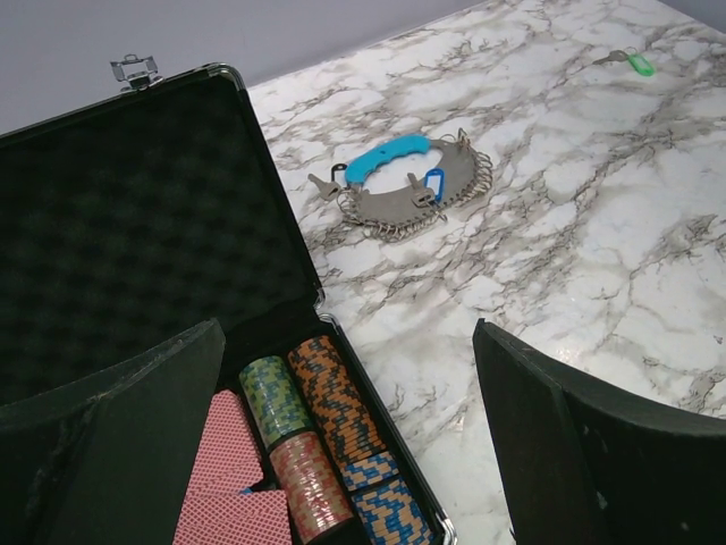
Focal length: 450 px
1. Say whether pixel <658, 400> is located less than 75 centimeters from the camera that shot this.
Yep
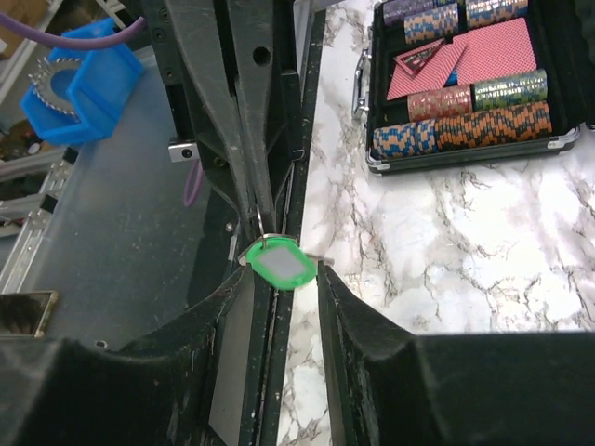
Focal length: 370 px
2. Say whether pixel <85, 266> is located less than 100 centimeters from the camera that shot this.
Yep
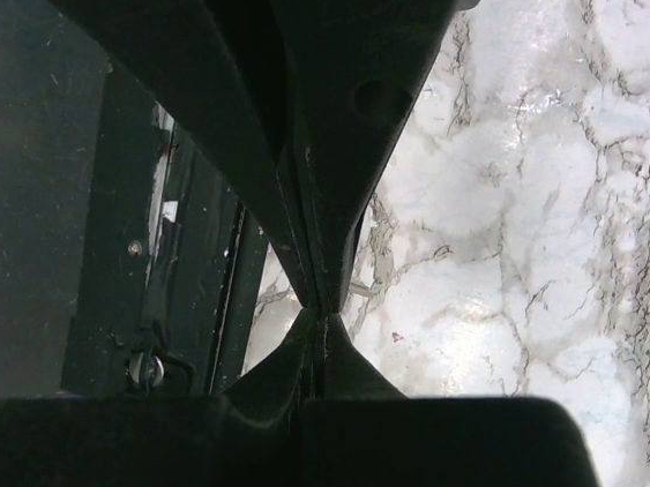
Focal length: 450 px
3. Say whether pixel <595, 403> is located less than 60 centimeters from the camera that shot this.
Yep
